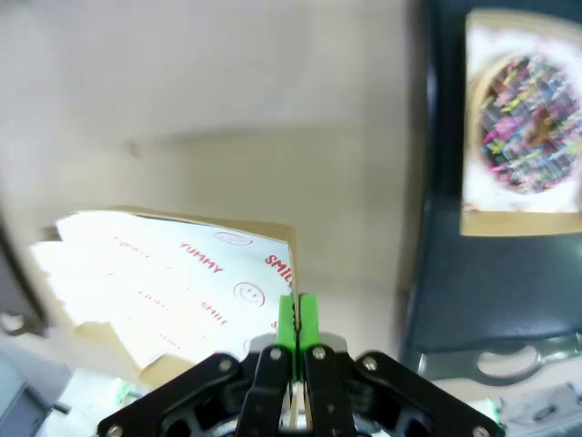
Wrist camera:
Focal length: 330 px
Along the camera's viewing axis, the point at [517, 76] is 6 inches out.
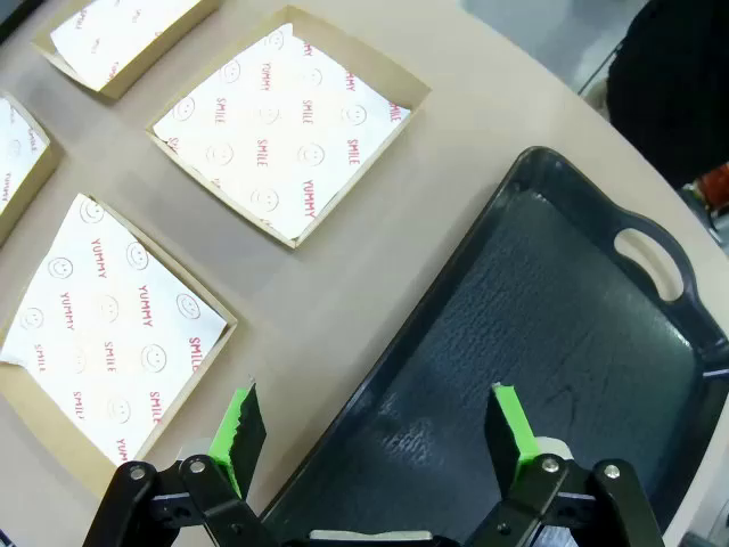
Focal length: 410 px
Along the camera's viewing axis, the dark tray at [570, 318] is 11 inches out.
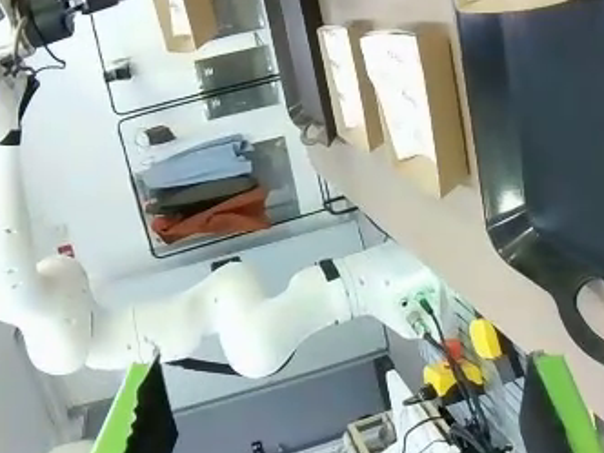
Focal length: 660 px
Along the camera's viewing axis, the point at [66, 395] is 184 inches out.
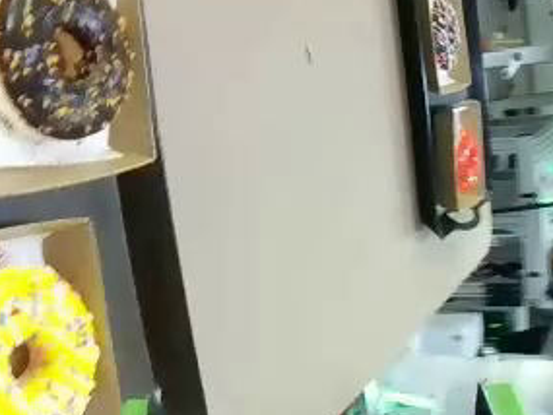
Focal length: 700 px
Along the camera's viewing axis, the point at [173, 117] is 19 inches out.
